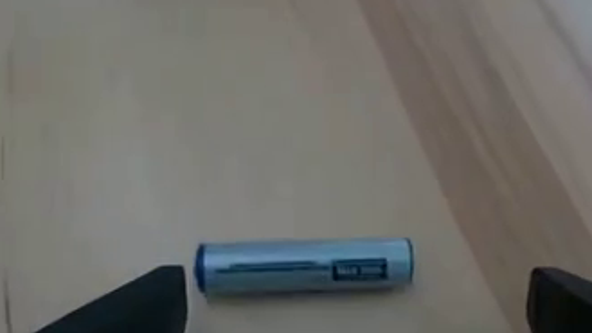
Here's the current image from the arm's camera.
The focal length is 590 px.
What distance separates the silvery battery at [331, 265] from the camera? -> Roughly 118 millimetres.
